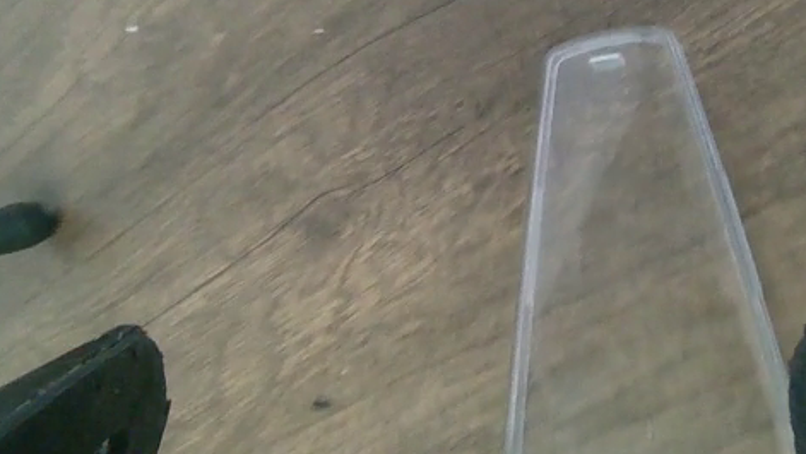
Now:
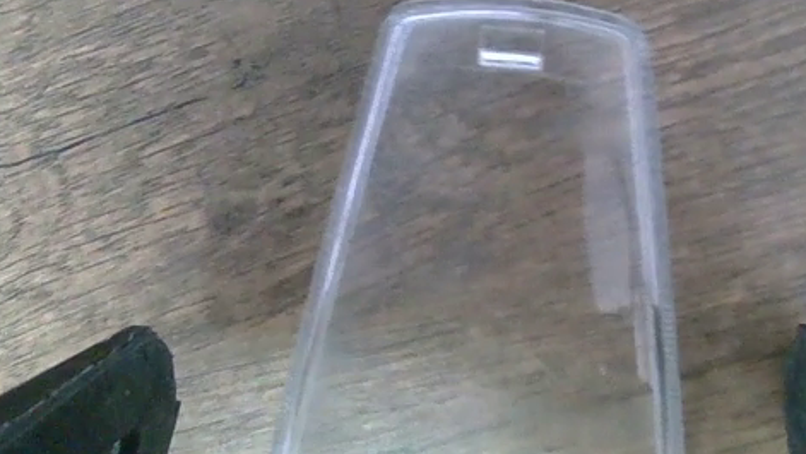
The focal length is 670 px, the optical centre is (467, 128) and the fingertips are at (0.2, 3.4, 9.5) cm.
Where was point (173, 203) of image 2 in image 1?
[454, 181]
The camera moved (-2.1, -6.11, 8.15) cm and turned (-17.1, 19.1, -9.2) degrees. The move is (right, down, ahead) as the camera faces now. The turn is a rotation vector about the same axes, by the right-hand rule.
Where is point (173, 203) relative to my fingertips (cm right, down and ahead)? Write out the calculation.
Same point in image 1: (454, 181)
Lens distortion: small
Corrected for the turn = (454, 181) rotated by (17.1, -19.1, 9.2) degrees = (224, -48)
Shift in y = -48 - 203 = -251 px
Pixels from centre = -48 - 128 = -176 px
Depth = (focal length · move down - pixels from centre · move ahead) / shift = (670 · (-6.11) - (-176) · 8.15) / (-251) = (-4093.7 - (-1434.4)) / (-251) = -2659.3 / (-251) = 10.6 cm
Right of the camera = (x - centre x) · depth / focal length = (173 - 467) · 10.6 / 670 = -4.7 cm
Down from the camera = (y - centre y) · depth / focal length = (203 - 128) · 10.6 / 670 = 1.2 cm
Offset = (right, down, depth) - fingertips = (-4.7, 1.2, 10.6) - (0.2, 3.4, 9.5) = (-4.9, -2.2, 1.1) cm
Between the fingers? no
